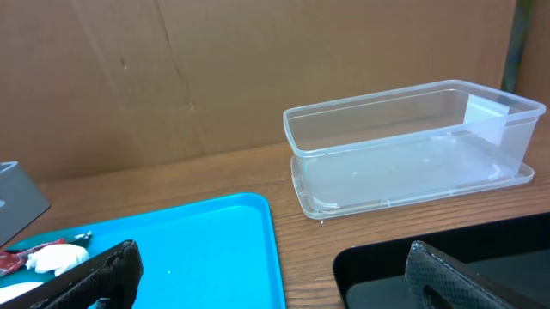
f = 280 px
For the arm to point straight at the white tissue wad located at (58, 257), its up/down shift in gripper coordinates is 19.6cm down.
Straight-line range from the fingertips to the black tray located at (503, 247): 30.1cm.
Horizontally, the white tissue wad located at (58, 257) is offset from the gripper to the left.
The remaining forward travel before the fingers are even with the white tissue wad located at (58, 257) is 19.1cm.
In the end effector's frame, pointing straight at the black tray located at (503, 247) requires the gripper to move down.
